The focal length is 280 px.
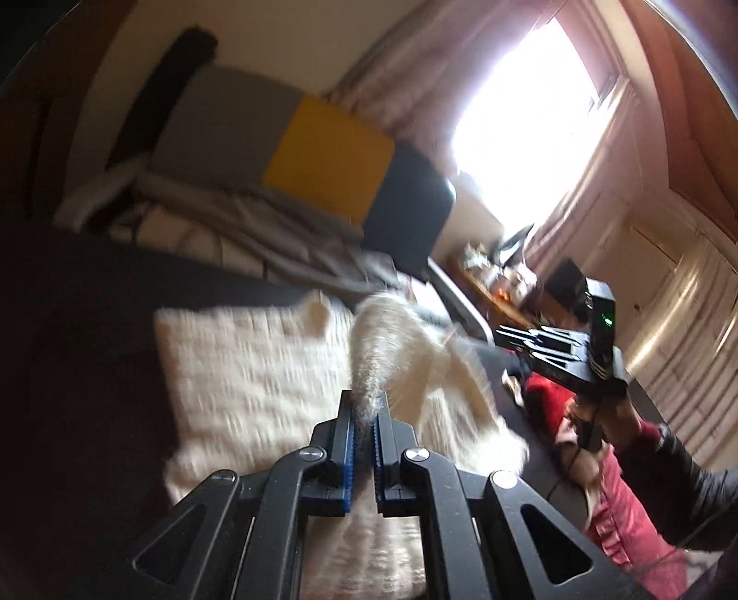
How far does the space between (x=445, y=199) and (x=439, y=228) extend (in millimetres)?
131

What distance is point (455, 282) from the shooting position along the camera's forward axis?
152.3 cm

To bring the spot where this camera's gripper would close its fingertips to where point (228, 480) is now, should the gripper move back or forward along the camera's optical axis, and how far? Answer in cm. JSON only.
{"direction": "back", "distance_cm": 6.3}

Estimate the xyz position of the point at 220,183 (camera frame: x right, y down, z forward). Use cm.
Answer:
(-42.7, -41.2, 71.0)

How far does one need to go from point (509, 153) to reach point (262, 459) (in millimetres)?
1893

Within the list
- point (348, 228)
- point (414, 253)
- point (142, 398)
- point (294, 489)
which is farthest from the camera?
point (414, 253)

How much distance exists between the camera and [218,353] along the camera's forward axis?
22.2cm

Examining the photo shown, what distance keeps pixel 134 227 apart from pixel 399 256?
0.914 meters

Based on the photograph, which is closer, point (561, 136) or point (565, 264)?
point (561, 136)

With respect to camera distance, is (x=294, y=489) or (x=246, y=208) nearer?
(x=294, y=489)

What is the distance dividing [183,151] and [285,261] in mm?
507

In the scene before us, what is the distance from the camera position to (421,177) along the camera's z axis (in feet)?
3.248

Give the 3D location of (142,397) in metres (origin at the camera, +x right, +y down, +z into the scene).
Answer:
(-0.180, 0.063, 0.175)

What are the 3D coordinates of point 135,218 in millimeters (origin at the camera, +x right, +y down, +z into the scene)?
(-511, -230, 457)

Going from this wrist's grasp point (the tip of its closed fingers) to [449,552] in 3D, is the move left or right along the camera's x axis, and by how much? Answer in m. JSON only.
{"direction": "right", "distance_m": 0.019}

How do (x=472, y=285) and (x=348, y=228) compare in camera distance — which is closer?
(x=348, y=228)

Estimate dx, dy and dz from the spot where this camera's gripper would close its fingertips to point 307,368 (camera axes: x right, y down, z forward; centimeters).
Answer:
(-5.5, 1.4, 15.1)

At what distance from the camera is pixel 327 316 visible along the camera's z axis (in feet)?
1.174

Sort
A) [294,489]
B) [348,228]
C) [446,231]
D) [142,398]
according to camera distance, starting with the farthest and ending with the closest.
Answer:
[446,231]
[348,228]
[142,398]
[294,489]

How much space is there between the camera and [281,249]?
670mm

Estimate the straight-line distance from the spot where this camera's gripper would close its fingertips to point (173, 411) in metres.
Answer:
0.163

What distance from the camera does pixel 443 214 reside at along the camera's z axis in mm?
1122

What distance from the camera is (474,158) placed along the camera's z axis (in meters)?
1.310

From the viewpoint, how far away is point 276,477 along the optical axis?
0.071m

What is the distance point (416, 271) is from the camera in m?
1.178

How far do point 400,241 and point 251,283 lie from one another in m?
0.790

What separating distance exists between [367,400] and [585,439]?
312 millimetres
